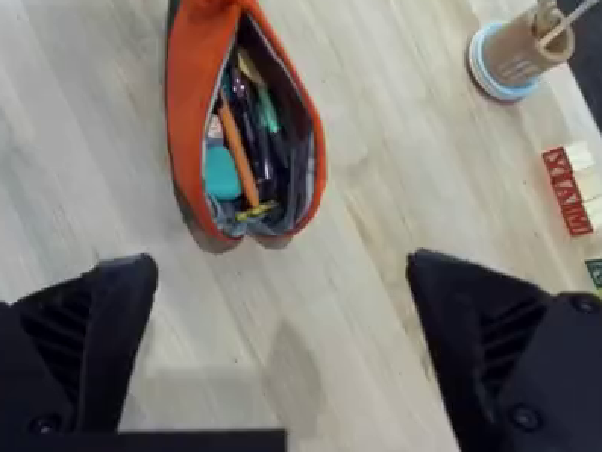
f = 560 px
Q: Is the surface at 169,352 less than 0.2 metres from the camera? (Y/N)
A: N
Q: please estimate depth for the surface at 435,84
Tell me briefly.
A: Around 0.55 metres.
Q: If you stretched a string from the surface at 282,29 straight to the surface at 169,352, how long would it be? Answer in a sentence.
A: That's roughly 0.30 metres.
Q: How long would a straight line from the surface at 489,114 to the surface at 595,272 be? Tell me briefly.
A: 0.19 metres
